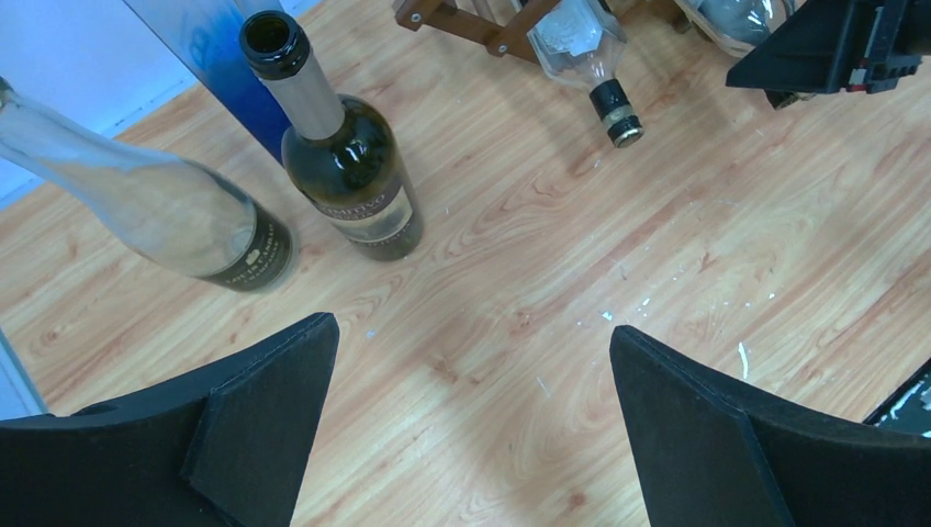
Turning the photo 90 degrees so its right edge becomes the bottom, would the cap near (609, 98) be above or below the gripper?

Below

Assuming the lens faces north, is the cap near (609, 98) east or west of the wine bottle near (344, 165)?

East

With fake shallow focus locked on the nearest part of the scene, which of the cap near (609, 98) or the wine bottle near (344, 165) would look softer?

The cap

